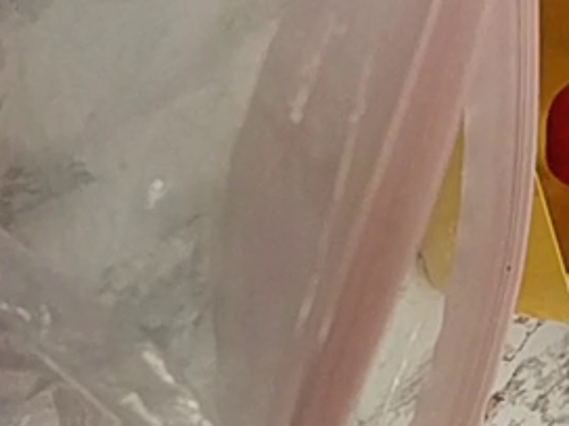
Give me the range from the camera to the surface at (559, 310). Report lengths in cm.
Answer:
Roughly 37.4 cm.
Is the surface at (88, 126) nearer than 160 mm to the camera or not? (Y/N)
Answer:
N
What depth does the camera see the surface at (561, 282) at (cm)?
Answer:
The surface at (561, 282) sits about 35.5 cm away.
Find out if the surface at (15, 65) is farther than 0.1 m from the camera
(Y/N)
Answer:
Y
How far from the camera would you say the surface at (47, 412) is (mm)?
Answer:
301 mm, roughly.
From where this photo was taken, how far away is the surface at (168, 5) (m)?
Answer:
About 0.350 m from the camera.
